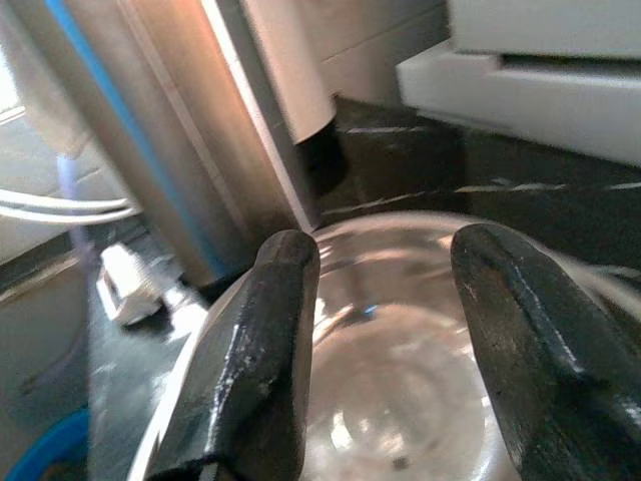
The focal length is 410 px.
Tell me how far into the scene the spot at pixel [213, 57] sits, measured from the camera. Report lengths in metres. 0.209
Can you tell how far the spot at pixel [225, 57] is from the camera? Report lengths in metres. 0.213
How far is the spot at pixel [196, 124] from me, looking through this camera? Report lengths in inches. 8.6
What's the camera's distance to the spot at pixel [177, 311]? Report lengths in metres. 0.257
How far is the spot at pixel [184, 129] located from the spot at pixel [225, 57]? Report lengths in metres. 0.045
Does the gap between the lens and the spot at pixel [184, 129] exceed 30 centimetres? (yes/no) No
